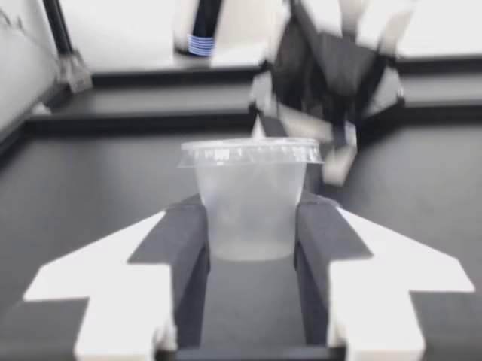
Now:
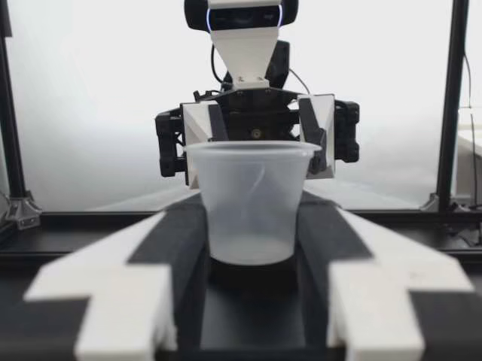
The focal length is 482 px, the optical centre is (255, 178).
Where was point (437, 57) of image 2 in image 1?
out of view
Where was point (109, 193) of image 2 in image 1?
[159, 49]
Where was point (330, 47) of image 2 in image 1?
out of view
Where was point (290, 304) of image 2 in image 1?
[359, 157]
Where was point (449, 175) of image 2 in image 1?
out of view
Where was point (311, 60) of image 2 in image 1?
out of view
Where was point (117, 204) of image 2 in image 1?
[169, 61]
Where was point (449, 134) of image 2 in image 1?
out of view
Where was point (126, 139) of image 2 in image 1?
out of view
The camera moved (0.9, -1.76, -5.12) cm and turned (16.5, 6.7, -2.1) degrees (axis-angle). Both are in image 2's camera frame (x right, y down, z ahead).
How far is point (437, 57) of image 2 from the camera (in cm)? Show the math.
Match in image 1: out of view, so can't triangulate
Depth by eye ≈ 83.2 cm
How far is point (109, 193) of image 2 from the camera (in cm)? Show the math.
Match in image 1: (159, 49)
Lens distortion: small
Without the rotation = (159, 49) rotated by (-16.5, -6.7, 2.1) degrees = (105, 185)
Parallax in y = 185 − 193 = -8 px, too small to triangulate
Depth by eye ≈ 93.8 cm
